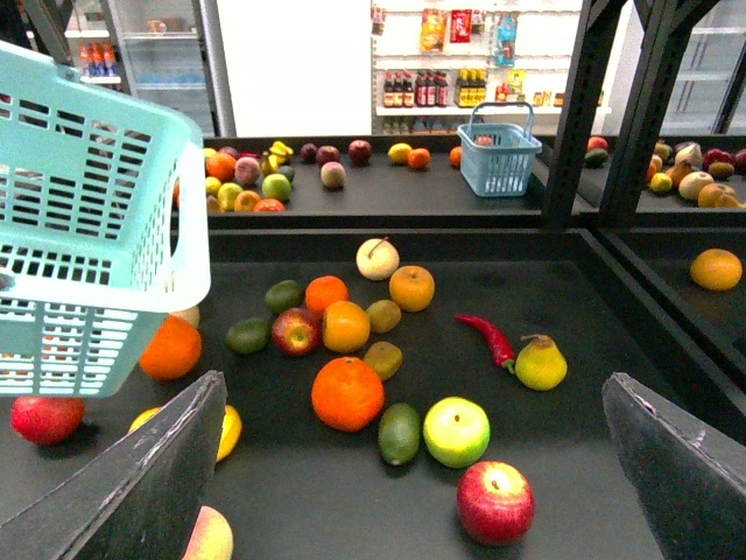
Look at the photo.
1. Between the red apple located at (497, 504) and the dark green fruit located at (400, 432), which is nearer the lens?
red apple
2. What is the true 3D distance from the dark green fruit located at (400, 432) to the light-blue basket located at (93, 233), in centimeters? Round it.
45
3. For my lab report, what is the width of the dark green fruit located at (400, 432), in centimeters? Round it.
5
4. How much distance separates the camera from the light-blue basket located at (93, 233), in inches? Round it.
23
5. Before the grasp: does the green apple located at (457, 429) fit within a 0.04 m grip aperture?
no
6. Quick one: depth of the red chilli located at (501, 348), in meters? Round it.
0.75
